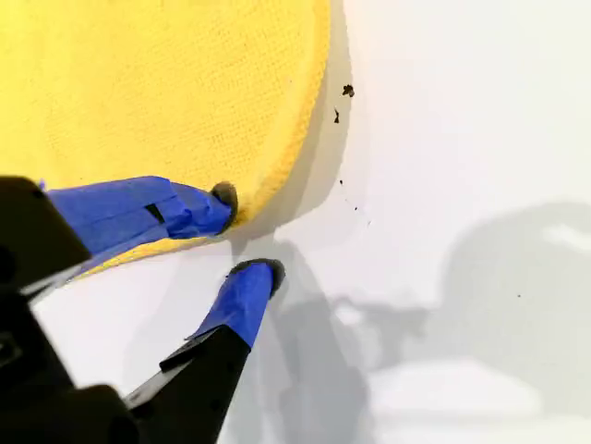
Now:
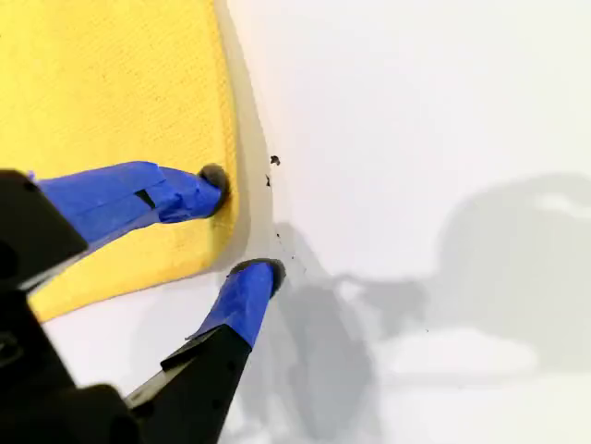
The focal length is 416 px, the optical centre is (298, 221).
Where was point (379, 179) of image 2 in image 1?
[473, 113]
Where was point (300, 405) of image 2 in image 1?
[351, 381]
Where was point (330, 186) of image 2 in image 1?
[411, 122]
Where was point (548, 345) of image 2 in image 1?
out of view
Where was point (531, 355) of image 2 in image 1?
out of view
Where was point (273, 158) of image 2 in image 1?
[345, 91]
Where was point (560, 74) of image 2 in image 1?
out of view
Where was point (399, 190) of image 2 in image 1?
[498, 124]
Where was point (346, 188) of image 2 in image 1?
[432, 124]
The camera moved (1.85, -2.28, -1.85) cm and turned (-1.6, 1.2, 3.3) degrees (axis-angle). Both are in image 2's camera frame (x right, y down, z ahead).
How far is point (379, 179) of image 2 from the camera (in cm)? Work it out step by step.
Same point in image 1: (473, 113)
Lens distortion: small
Without the rotation = (473, 113) rotated by (1.6, -1.2, -3.3) degrees = (457, 92)
Shift in y = 92 - 179 = -87 px
Pixels from centre = 92 - 221 = -129 px
Depth = (focal length * move down - pixels from centre * move ahead) / shift = (416 * (-2.28) - (-129) * (-1.85)) / (-87) = (-948.48 - 238.65) / (-87) = -1187.13 / (-87) = 13.6 cm
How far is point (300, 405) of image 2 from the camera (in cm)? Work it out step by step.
Same point in image 1: (351, 381)
Lens distortion: small
Without the rotation = (351, 381) rotated by (1.6, -1.2, -3.3) degrees = (350, 364)
Shift in x = 350 - 300 = 50 px
Pixels from centre = 350 - 298 = 52 px
Depth = (focal length * move right - pixels from centre * move ahead) / shift = (416 * 1.85 - 52 * (-1.85)) / 50 = (769.6 - (-96.2)) / 50 = 865.8 / 50 = 17.3 cm
